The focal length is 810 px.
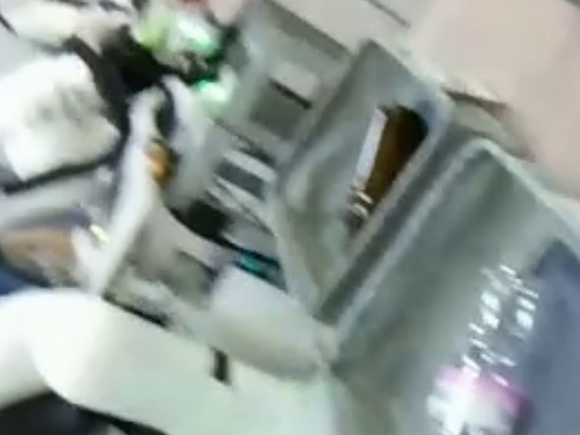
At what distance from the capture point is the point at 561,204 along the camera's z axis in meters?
0.444

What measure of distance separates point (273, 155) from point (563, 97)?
1.712 m

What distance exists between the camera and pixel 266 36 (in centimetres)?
222.7

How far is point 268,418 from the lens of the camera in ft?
2.999

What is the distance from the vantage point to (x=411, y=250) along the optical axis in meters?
0.589

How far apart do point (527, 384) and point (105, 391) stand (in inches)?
19.68

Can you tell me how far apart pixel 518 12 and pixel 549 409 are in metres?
0.414

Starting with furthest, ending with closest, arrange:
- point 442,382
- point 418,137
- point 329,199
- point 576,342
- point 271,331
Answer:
point 271,331
point 329,199
point 418,137
point 442,382
point 576,342

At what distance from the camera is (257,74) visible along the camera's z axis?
2217 mm

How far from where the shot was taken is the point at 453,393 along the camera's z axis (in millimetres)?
558

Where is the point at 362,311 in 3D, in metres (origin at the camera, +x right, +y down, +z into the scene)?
(0.054, 0.069, 0.605)

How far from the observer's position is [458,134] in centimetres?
59.2

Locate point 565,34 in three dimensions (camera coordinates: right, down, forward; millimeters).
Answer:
(233, -161, 660)

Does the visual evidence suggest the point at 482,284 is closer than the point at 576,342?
No

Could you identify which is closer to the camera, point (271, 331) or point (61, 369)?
point (61, 369)

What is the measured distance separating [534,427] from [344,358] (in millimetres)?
167

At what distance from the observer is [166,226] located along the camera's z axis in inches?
99.94

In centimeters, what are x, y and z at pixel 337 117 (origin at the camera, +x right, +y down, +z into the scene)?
(5.1, -10.9, 87.0)

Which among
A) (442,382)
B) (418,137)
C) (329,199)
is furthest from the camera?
(329,199)

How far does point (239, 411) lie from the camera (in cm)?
90.8

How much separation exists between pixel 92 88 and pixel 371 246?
1.632 feet

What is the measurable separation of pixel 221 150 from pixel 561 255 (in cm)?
177.3
